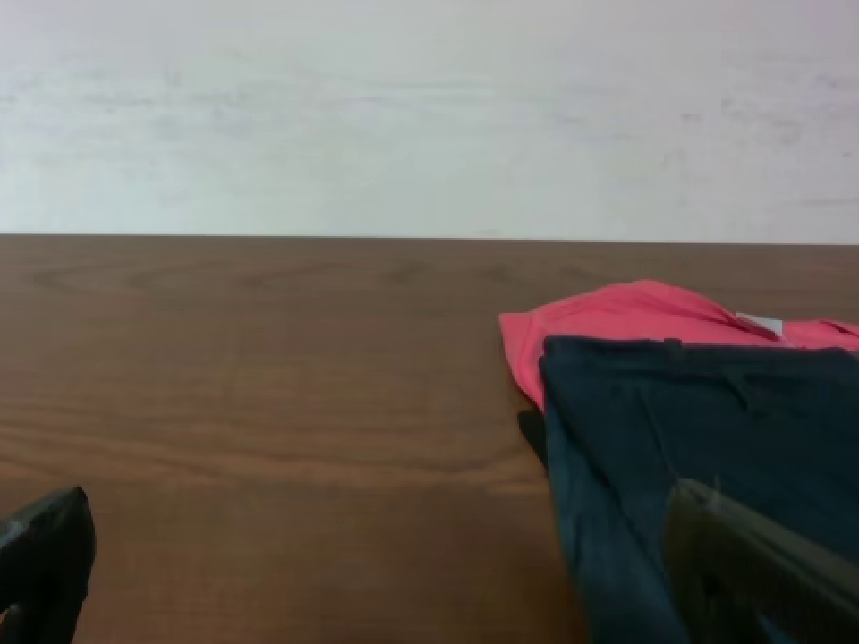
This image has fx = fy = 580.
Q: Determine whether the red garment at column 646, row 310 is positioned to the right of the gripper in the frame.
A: Yes.
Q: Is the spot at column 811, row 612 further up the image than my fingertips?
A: No.
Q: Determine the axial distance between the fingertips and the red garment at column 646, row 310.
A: About 13.8 inches.
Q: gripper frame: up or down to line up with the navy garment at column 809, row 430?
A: Down.
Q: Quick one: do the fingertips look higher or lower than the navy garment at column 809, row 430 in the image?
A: Lower.
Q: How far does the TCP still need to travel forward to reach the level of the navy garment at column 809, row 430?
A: About 7.9 inches.
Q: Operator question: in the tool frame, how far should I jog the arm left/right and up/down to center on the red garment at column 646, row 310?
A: Right: 8.5 inches, down: 4.5 inches.
